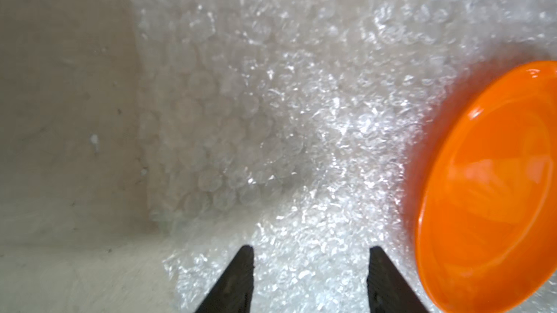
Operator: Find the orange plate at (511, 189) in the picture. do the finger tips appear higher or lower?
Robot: lower
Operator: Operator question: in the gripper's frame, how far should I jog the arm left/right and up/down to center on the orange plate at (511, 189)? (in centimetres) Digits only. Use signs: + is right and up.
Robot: (13.1, -2.3)
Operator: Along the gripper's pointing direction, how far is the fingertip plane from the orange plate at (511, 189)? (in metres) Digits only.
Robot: 0.063
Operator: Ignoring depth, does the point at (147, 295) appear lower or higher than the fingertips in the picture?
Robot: lower
